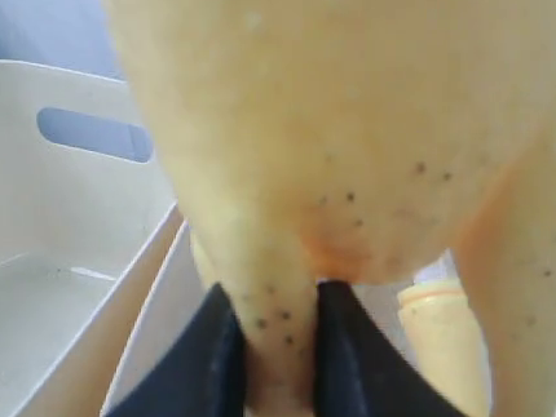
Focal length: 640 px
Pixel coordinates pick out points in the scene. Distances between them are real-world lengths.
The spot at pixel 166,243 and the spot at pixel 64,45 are 0.462 m apart.
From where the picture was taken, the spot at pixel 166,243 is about 0.266 m away.
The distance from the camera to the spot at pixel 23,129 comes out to 0.403 m.
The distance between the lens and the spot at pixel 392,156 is 0.089 m.
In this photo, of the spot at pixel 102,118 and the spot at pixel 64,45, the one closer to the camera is the spot at pixel 102,118.
